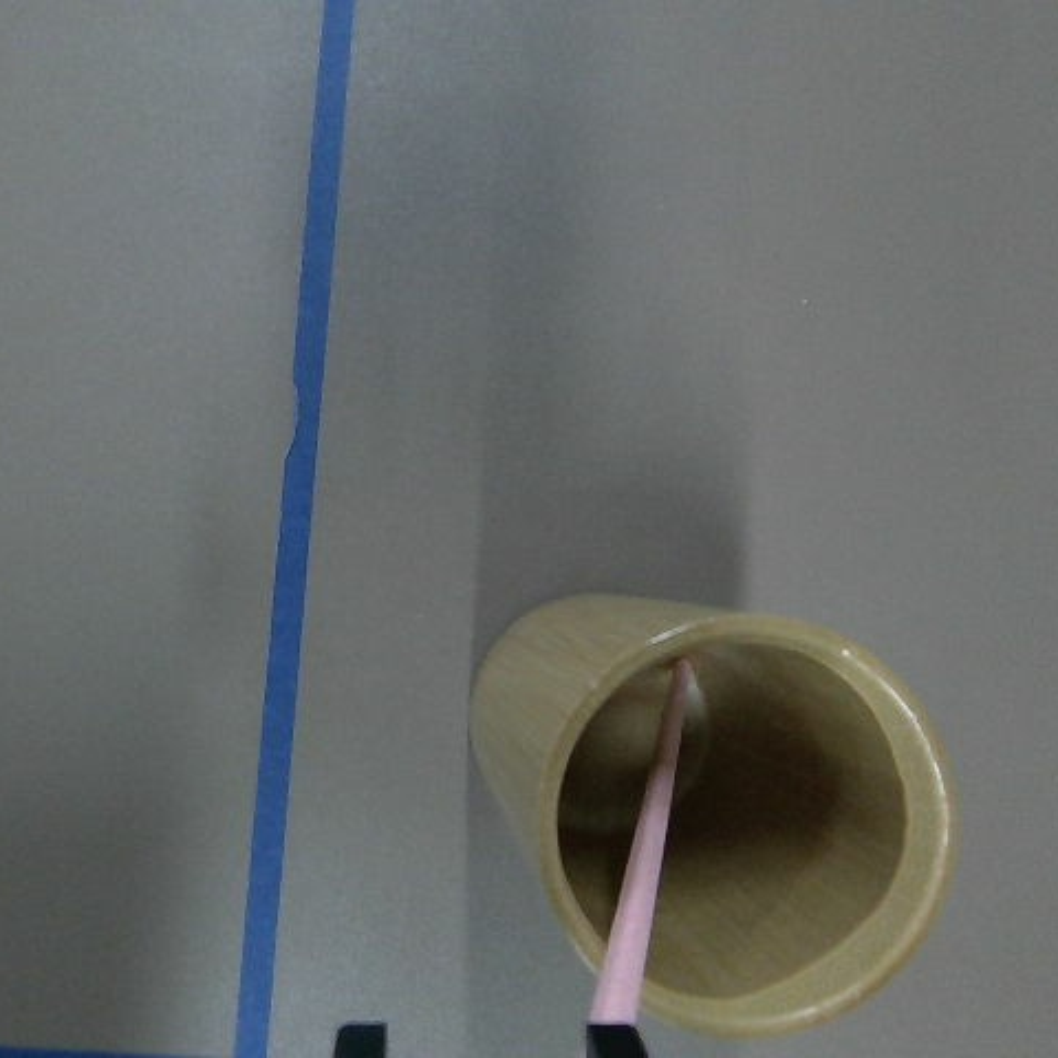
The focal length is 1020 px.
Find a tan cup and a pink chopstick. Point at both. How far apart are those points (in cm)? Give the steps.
Tan cup: pixel (807, 860), depth: about 23.2 cm
Pink chopstick: pixel (622, 975), depth: about 19.0 cm
Difference across the image: about 5.2 cm
Depth difference = 23.2 - 19.0 = 4.2 cm
Distance = sqrt(difference across the image^2 + depth difference^2) = sqrt(5.2^2 + 4.2^2) = 6.7 cm
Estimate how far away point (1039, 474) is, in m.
0.337
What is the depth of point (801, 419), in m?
0.334
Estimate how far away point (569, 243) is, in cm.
33.5
